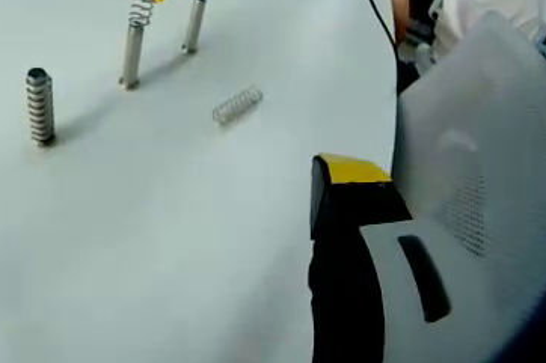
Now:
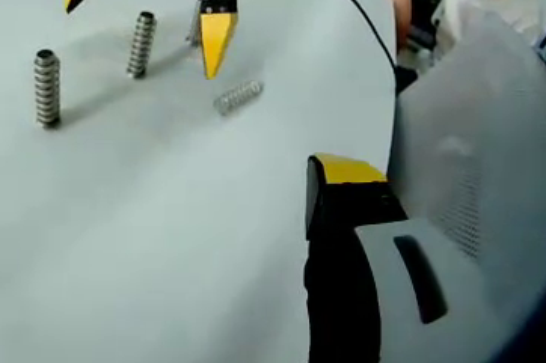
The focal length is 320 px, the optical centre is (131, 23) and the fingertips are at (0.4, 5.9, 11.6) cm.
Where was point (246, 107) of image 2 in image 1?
[245, 115]
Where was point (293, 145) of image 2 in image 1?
[294, 152]
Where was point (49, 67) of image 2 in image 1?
[40, 86]
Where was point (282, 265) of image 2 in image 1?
[286, 270]
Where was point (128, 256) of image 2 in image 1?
[127, 273]
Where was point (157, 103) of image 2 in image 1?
[153, 114]
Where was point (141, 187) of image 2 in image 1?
[138, 203]
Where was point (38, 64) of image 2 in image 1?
[30, 83]
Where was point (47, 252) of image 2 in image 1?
[45, 270]
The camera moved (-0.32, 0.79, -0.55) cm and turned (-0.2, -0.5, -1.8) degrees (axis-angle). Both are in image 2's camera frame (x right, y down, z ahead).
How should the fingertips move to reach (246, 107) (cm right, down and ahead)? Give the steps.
Same point in image 1: (245, 115)
Lens distortion: too large to triangulate
Depth by eye ≈ 25.0 cm
Right of the camera ≈ 9.7 cm
Down from the camera ≈ 7.1 cm
From the fingertips = (right, down, depth) - fingertips = (9.7, 7.1, 25.0) - (0.4, 5.9, 11.6) = (9.3, 1.2, 13.4) cm
Between the fingers? no
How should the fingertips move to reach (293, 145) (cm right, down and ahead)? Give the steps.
Same point in image 1: (294, 152)
Lens distortion: too large to triangulate
Depth by eye ≈ 21.3 cm
Right of the camera ≈ 12.6 cm
Down from the camera ≈ 9.5 cm
From the fingertips = (right, down, depth) - fingertips = (12.6, 9.5, 21.3) - (0.4, 5.9, 11.6) = (12.2, 3.6, 9.7) cm
Between the fingers? no
